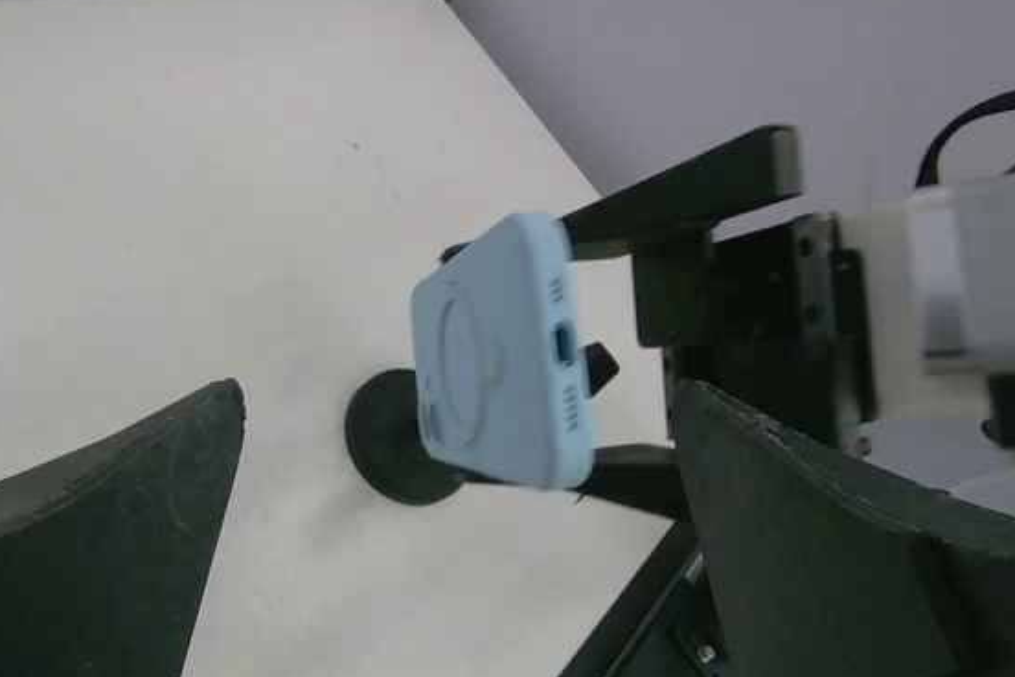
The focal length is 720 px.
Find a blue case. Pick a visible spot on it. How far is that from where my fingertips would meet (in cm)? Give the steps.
Where the fingertips would meet: at (455, 396), depth ≈ 14.9 cm
Blue case: at (499, 348), depth ≈ 20.5 cm
Ahead = object depth - fingertip depth = 20.5 - 14.9 = 5.6 cm
Right of the fingertips ≈ 1.2 cm
Down from the fingertips ≈ -0.7 cm
Straight-line distance = √(ahead² + right² + down²) = √(5.6² + 1.2² + (-0.7)²) = 5.8 cm
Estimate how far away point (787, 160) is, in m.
0.198
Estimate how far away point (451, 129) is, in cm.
80.8
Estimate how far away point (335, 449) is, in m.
0.542
